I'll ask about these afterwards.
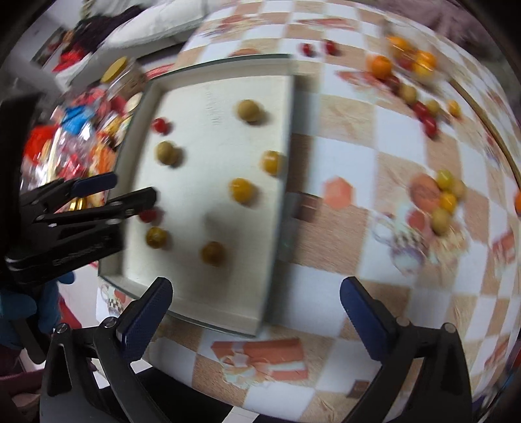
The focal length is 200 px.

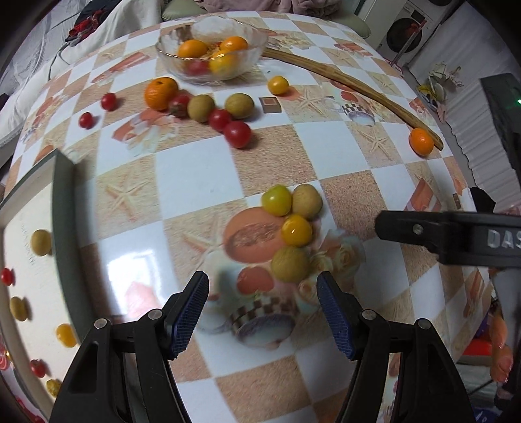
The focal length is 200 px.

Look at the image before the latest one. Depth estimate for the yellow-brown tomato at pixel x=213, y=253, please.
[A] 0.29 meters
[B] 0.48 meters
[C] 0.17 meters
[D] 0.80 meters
[C]
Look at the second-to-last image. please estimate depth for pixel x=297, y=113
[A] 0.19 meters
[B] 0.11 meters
[A]
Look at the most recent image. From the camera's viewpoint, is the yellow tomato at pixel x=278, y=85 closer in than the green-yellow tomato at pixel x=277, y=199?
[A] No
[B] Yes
[A]
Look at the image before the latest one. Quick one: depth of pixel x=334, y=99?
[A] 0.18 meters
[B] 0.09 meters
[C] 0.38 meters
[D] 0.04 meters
[A]
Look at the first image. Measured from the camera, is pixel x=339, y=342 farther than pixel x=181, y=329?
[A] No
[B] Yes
[A]
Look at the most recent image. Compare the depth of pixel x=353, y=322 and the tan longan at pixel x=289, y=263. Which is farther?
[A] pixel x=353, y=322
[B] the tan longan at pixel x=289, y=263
[B]
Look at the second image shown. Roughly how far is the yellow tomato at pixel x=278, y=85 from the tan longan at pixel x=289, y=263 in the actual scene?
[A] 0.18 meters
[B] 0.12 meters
[A]
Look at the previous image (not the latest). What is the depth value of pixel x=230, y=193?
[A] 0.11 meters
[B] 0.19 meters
[B]
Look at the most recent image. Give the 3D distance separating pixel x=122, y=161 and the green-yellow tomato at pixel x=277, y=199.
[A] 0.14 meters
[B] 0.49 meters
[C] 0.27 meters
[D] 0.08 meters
[A]
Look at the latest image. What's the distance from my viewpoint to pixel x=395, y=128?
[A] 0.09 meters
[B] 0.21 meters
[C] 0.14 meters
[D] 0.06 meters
[B]
